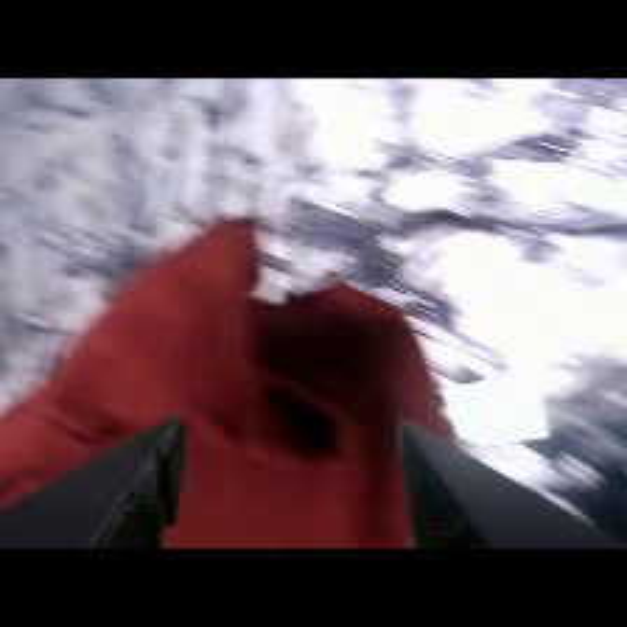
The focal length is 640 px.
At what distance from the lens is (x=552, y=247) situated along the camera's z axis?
0.910 feet

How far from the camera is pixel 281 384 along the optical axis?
34.4 centimetres

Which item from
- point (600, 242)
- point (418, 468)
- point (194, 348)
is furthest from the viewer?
point (194, 348)

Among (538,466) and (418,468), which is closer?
(418,468)

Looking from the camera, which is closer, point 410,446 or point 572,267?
point 410,446

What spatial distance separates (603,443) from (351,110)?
19.3cm

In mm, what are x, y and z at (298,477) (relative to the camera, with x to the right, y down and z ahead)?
(14, 71, 352)

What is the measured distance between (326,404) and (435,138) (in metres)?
0.14

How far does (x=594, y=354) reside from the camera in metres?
0.27

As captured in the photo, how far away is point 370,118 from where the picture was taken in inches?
12.21

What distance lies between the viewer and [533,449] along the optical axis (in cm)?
29.7

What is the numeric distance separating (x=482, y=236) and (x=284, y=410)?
0.441 feet

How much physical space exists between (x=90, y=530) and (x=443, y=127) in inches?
9.95

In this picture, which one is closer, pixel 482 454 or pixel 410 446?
pixel 410 446

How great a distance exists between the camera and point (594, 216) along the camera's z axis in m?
0.26

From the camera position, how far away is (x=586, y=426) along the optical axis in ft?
0.92

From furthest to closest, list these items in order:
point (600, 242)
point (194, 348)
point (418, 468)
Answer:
1. point (194, 348)
2. point (600, 242)
3. point (418, 468)

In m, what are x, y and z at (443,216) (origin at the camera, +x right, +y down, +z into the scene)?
(0.079, -0.061, 0.300)

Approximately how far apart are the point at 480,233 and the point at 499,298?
31mm

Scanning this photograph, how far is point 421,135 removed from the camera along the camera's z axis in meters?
0.30

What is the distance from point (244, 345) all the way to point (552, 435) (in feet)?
0.52

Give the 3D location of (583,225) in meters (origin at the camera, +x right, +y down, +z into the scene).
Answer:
(0.128, -0.051, 0.266)

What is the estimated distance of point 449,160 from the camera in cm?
29.0
